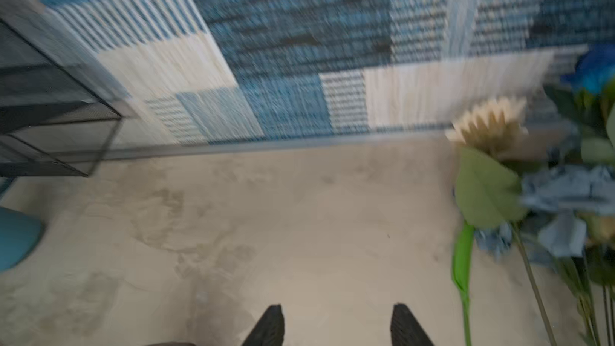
(1) Sliding the leaf at (488, 184) straight sideways in the image until it meets the blue tulip at (609, 60), which direction would it travel: left or right?
Solution: right
(2) If the blue tulip at (609, 60) were shoved sideways into the leaf at (488, 184), which side of the blue tulip at (609, 60) would take the hit, right or left, as the camera sees it?
Solution: left
